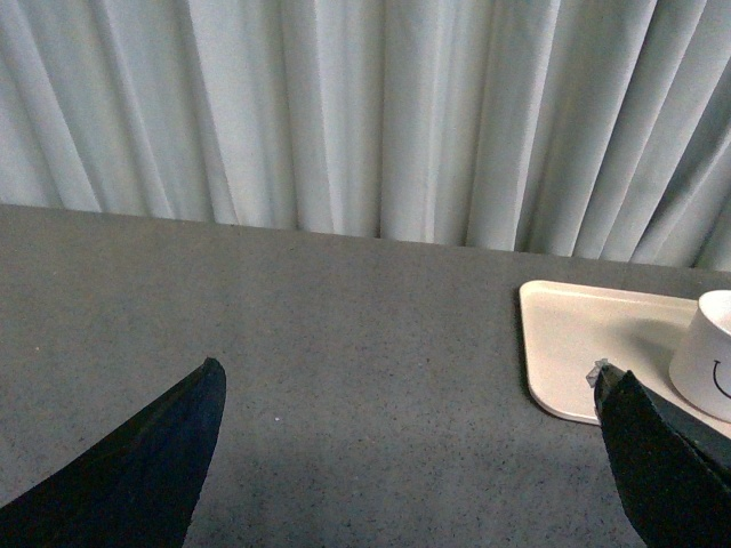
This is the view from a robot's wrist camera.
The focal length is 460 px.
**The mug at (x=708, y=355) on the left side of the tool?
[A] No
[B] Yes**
A

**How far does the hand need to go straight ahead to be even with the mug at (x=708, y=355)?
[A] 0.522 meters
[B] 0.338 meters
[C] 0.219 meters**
C

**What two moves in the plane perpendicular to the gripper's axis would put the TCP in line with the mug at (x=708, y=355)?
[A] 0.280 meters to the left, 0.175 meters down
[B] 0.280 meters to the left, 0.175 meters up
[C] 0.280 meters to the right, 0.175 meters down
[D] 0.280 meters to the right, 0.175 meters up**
C

